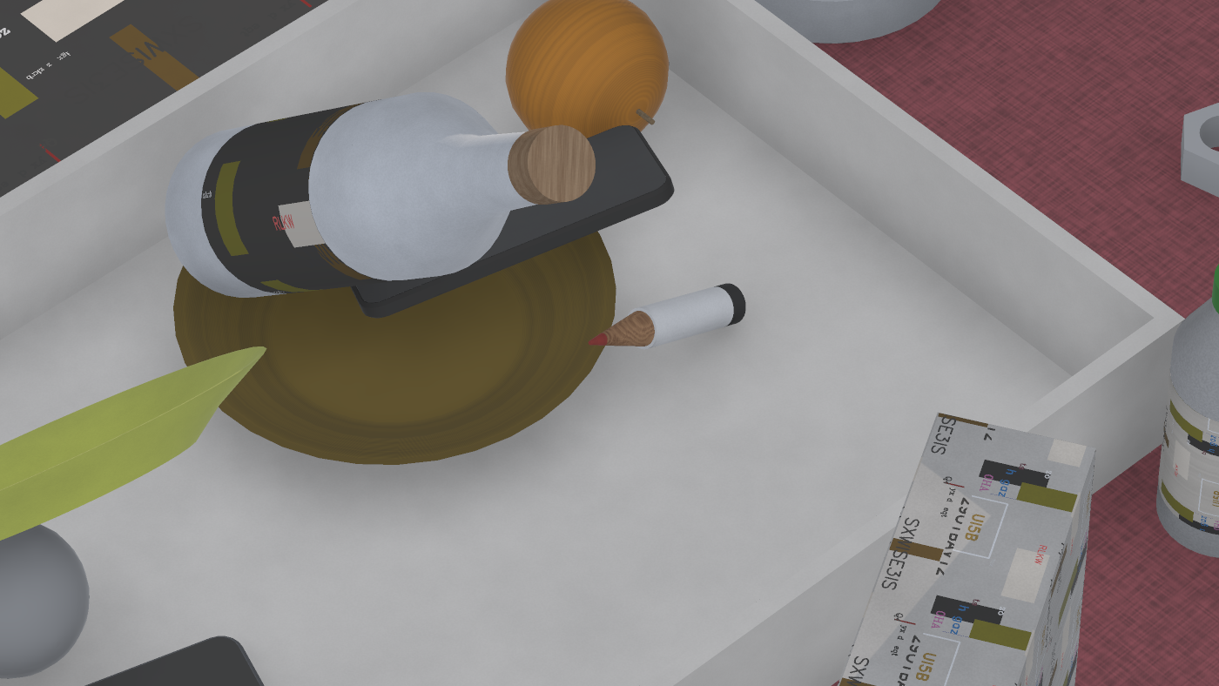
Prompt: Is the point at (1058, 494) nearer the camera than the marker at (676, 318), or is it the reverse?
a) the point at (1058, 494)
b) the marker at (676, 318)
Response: a)

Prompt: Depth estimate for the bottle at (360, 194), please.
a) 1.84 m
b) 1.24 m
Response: a)

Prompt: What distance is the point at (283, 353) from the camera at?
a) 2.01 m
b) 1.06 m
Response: a)

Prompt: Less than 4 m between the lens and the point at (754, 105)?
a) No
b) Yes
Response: b)

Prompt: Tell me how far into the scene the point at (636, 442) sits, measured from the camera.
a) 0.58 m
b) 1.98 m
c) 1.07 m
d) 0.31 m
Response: b)

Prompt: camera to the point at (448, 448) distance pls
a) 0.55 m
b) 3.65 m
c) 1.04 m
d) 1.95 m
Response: d)

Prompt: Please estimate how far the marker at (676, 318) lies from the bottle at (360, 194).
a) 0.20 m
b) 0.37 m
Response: a)

